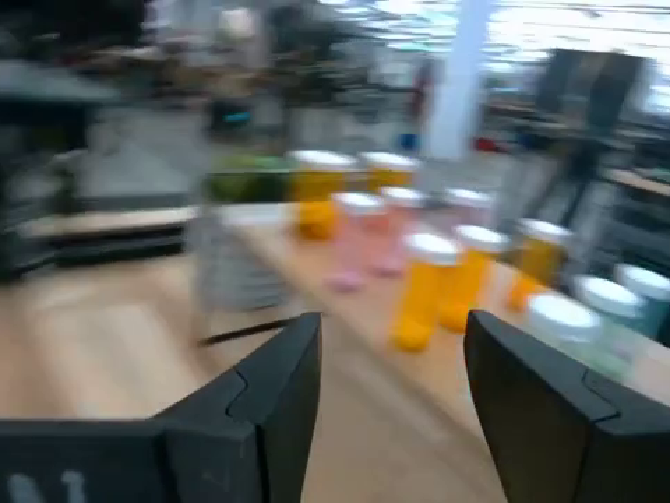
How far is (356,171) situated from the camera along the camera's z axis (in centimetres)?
36.5

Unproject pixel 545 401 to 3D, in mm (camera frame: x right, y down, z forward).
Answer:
(32, 23, 68)

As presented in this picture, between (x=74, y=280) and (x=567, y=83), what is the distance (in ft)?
9.767

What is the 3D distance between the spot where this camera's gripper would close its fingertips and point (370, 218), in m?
0.194

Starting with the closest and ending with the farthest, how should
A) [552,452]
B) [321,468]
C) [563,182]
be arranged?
[552,452] → [321,468] → [563,182]

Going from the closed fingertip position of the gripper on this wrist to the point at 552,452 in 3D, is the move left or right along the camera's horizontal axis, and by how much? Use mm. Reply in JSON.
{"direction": "right", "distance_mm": 18}

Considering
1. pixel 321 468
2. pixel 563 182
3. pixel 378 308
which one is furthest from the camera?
pixel 563 182

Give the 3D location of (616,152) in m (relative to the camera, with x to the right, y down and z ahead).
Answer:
(1.712, -0.599, 2.670)

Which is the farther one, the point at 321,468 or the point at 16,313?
the point at 16,313

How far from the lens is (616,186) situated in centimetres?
268.5

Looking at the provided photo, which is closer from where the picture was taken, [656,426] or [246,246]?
[656,426]

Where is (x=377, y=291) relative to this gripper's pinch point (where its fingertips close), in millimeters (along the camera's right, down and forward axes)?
(15, 8, 199)

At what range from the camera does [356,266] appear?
0.316 metres

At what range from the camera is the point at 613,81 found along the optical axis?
2.560 m

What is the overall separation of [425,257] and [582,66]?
3.017 meters

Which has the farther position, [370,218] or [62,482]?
[370,218]

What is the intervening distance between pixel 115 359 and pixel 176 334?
0.214 feet

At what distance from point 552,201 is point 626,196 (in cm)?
41.9

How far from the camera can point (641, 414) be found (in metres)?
0.059

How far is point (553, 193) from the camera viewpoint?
2817 millimetres

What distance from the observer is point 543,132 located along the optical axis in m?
2.826

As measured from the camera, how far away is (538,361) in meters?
0.076

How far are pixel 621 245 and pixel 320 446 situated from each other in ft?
8.586

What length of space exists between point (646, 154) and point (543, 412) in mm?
3461

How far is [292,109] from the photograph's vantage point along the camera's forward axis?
15.081ft

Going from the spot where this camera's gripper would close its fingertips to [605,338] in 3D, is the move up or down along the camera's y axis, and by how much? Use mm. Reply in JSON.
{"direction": "down", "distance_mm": 26}

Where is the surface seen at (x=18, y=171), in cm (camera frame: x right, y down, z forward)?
(-33.7, -8.6, 49.1)
